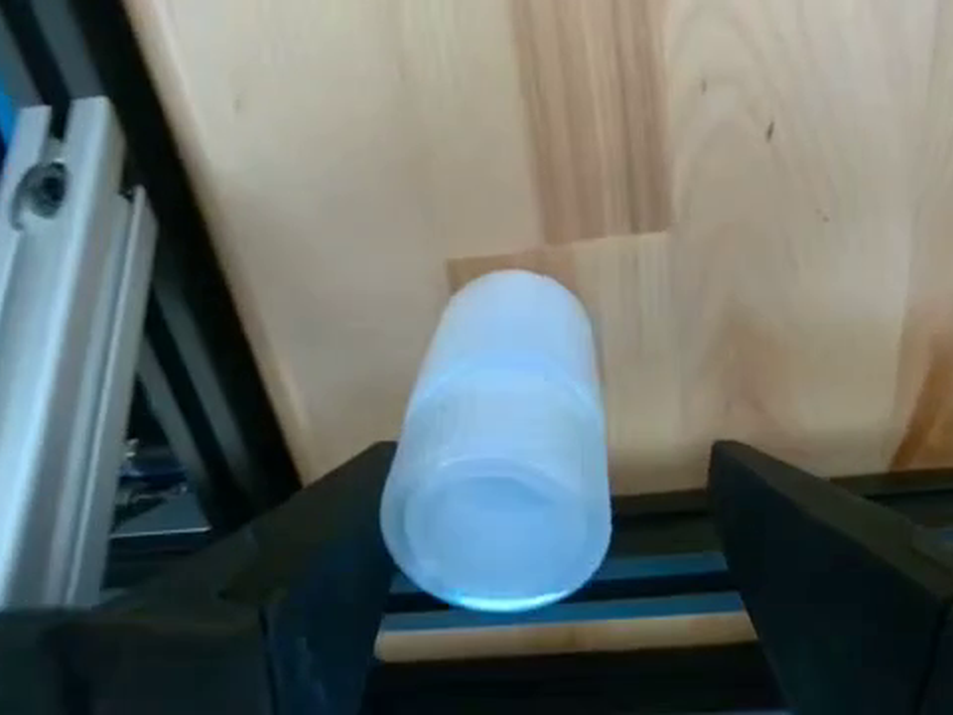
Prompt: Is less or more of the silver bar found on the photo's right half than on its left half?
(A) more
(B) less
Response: (B)

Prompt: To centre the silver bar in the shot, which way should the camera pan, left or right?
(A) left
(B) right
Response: (A)

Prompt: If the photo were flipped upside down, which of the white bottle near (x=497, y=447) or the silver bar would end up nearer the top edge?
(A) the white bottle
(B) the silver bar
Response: (A)

